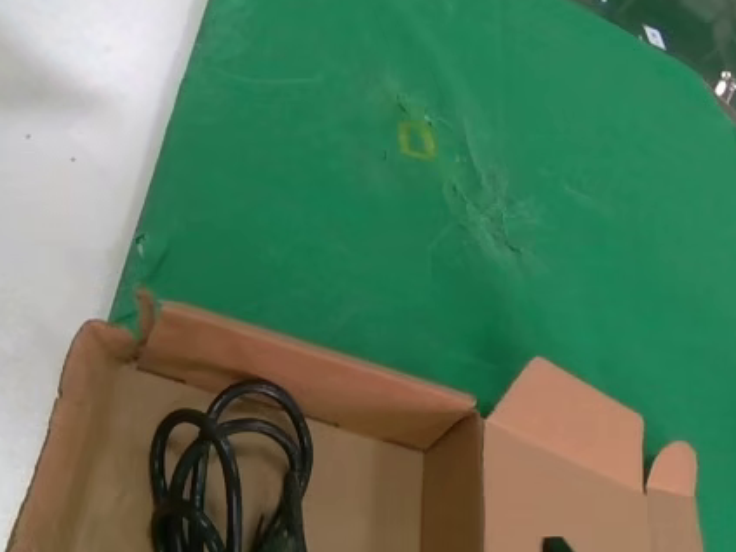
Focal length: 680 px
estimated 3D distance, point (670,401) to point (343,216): 29.1 centimetres
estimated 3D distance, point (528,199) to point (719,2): 319.7 centimetres
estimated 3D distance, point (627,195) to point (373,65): 26.1 centimetres
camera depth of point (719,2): 312.6 centimetres
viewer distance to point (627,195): 62.1 centimetres
